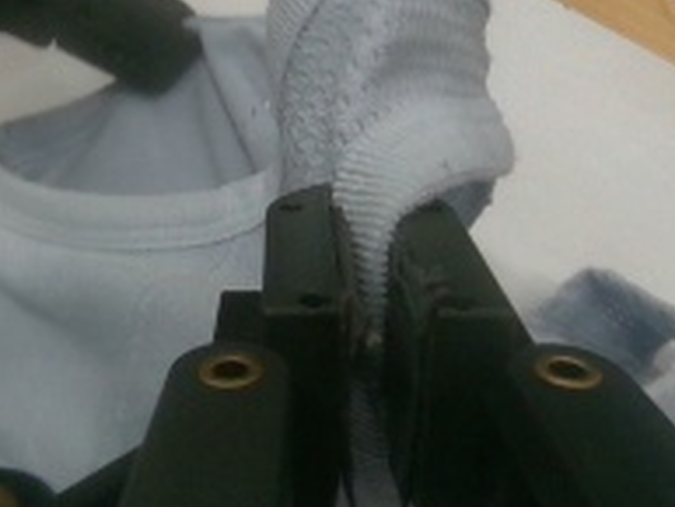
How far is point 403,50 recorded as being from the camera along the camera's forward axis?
11.9 centimetres

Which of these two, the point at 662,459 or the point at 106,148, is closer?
the point at 662,459

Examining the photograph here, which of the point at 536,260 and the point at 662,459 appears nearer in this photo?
the point at 662,459

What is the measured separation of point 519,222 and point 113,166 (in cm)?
17.0

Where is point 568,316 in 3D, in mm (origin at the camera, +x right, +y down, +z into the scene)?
(79, 21, 271)

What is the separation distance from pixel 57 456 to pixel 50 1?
120 millimetres

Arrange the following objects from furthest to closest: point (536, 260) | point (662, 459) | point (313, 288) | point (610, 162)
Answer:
point (610, 162) > point (536, 260) > point (313, 288) > point (662, 459)

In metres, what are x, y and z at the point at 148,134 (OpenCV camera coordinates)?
(-0.056, -0.035, 0.219)

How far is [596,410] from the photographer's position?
67mm

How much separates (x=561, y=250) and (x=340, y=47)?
21.0 cm

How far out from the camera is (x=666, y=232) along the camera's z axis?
0.324 metres

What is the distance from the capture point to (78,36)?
194mm

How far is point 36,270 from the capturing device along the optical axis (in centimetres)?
20.9

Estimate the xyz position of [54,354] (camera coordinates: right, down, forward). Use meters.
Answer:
(-0.079, 0.028, 0.208)

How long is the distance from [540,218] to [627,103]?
98 millimetres

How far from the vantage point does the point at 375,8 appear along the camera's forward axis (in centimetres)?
11.8

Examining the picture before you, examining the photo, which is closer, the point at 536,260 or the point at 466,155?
the point at 466,155

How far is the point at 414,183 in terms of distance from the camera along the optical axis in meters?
0.105

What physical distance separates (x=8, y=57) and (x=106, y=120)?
0.148 m

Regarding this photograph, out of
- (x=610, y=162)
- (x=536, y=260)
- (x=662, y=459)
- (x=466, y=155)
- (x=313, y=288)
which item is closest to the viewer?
(x=662, y=459)

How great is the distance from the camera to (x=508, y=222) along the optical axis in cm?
31.6

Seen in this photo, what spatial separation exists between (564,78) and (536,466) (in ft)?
1.129

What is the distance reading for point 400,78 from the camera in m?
0.119
